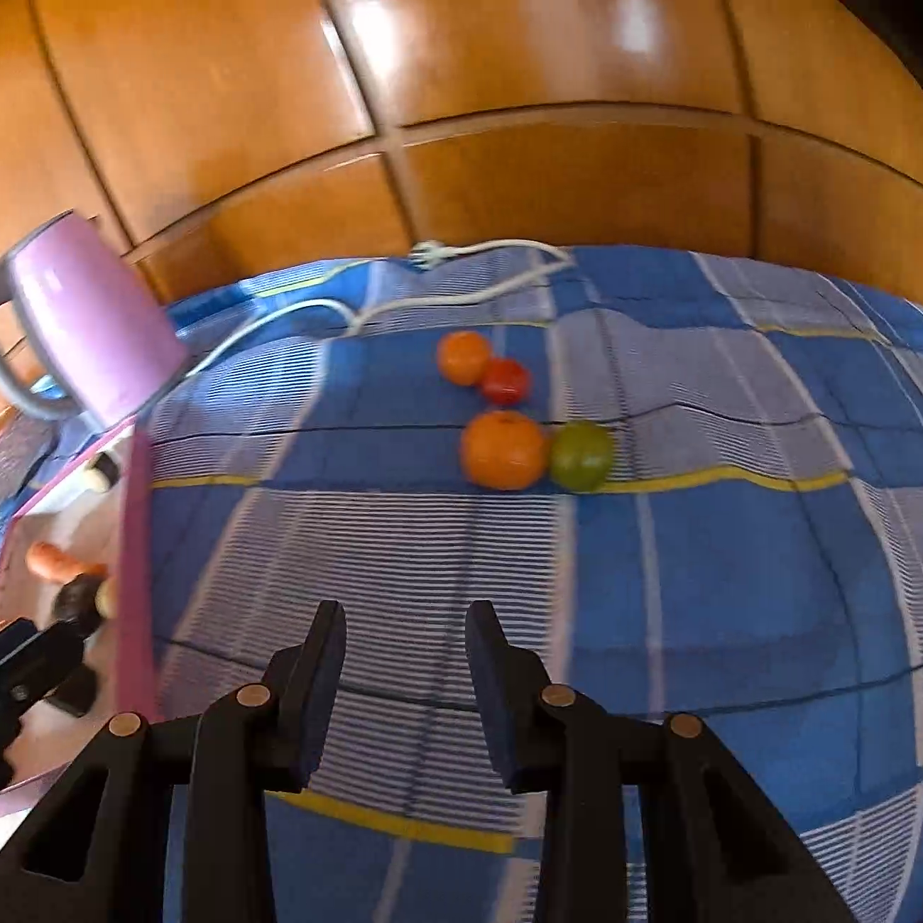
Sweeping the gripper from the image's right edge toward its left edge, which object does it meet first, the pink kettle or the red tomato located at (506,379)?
the red tomato
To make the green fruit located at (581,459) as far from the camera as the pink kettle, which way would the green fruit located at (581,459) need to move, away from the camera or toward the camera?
away from the camera
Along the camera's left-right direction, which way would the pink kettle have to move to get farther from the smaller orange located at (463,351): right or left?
left
